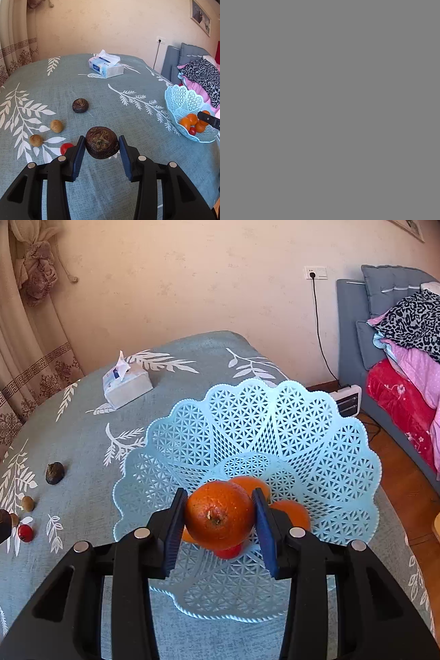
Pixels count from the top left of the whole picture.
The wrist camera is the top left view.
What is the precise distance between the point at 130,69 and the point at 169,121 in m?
0.308

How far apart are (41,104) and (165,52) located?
1.703 m

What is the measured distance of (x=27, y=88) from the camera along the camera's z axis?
0.292 metres

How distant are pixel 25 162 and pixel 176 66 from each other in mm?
1787

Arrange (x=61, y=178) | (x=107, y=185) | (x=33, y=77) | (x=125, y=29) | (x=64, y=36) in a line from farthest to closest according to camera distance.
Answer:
(x=125, y=29)
(x=64, y=36)
(x=33, y=77)
(x=107, y=185)
(x=61, y=178)

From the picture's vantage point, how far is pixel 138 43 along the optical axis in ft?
3.620

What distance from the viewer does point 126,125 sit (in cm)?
23.8

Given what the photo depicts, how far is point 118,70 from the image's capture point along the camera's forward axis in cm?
39.1

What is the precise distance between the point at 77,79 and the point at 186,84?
1430mm

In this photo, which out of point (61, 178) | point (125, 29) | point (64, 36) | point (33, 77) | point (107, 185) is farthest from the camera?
point (125, 29)

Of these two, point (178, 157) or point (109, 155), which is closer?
point (109, 155)

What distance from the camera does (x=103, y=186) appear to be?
0.137 m

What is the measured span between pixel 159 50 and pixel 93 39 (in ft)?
3.163

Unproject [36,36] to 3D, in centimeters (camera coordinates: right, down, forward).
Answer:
(-70.2, -73.6, 65.1)

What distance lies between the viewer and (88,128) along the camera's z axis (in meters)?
0.221

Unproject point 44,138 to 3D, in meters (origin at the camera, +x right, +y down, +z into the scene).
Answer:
(-0.136, 0.060, 0.184)

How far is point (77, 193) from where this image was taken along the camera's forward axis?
12.2 centimetres

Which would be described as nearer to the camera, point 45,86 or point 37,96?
point 37,96

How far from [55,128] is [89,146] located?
0.393 feet

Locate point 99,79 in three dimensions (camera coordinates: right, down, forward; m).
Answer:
(-0.035, -0.110, 0.367)

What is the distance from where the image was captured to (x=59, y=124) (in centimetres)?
19.5

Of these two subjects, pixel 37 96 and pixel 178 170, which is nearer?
pixel 178 170

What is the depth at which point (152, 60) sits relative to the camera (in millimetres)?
1332
